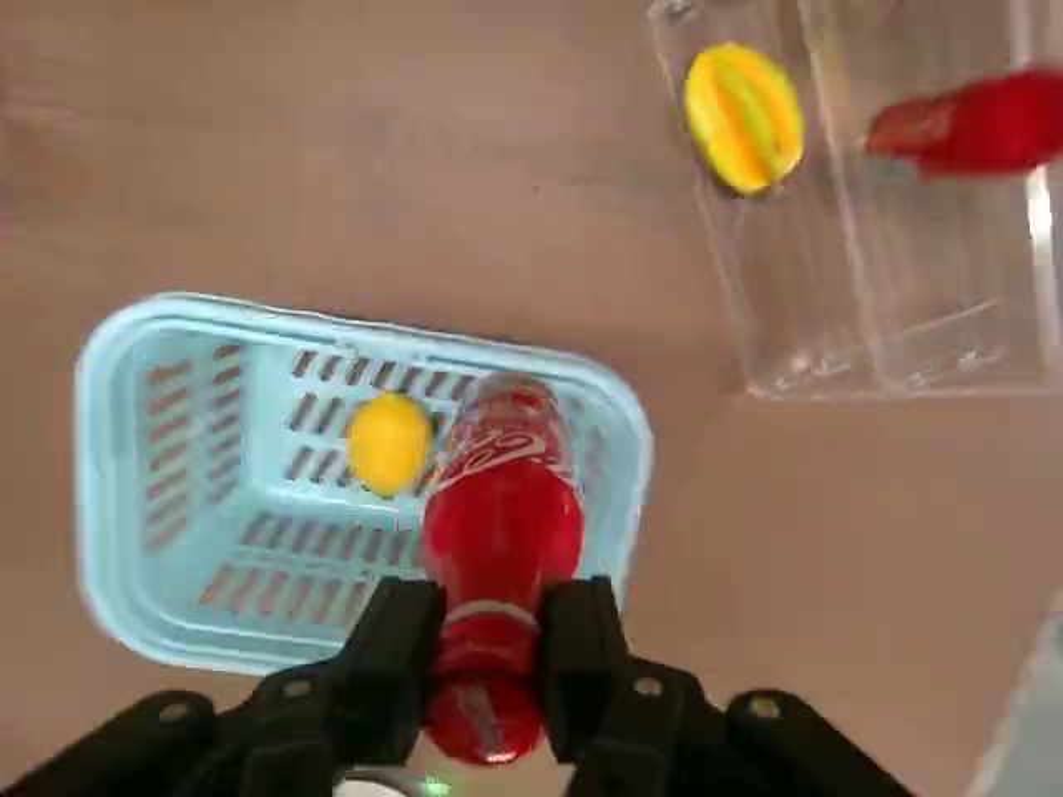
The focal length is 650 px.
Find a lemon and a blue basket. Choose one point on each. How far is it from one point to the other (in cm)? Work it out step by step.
Lemon: pixel (389, 440), depth ≈ 49.5 cm
Blue basket: pixel (133, 498), depth ≈ 39.0 cm
Gap across the image ≈ 13.6 cm
Depth gap = 49.5 - 39.0 = 10.5 cm
Total distance = sqrt(gap across the image^2 + depth gap^2) = sqrt(13.6^2 + 10.5^2) = 17.2 cm
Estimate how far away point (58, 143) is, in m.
0.473
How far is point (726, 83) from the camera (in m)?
0.430
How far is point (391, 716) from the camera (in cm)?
10.4
